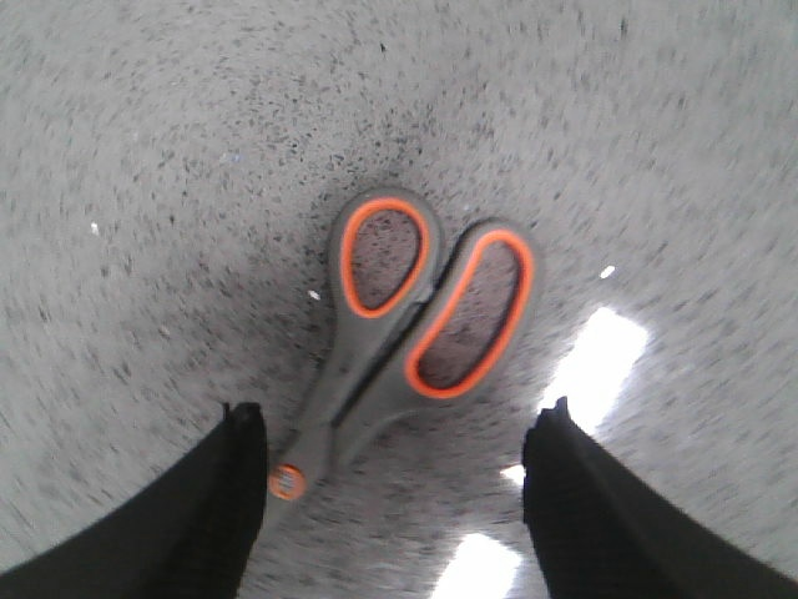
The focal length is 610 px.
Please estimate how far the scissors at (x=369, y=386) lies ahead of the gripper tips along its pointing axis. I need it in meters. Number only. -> 0.090
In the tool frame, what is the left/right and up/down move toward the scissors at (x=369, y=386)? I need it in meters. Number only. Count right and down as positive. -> (-0.009, 0.040)
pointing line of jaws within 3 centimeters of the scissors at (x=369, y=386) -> Nope.
